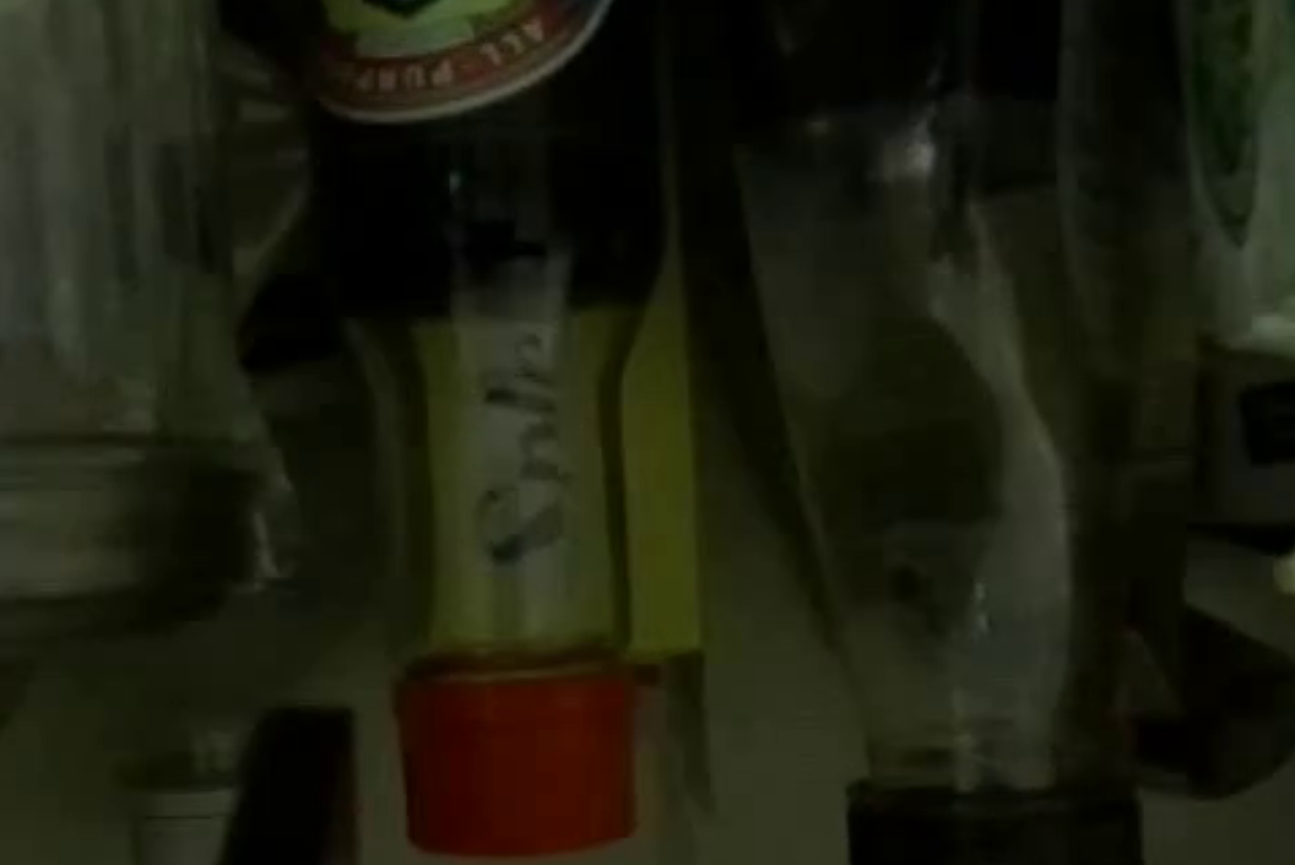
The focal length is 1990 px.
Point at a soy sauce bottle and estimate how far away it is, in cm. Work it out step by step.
Position in the image: (475, 58)
Endpoints: (314, 229), (661, 208)
Size in the image = sqrt((661 - 314)^2 + (229 - 208)^2) = 348 px
Real size ≈ 4.5 cm
Distance from the camera = focal length * real size / size in the image = 1990 * 4.5 / 348 = 25.7 cm
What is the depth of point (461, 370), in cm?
25.4
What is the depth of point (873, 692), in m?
0.285
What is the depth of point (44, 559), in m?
0.182
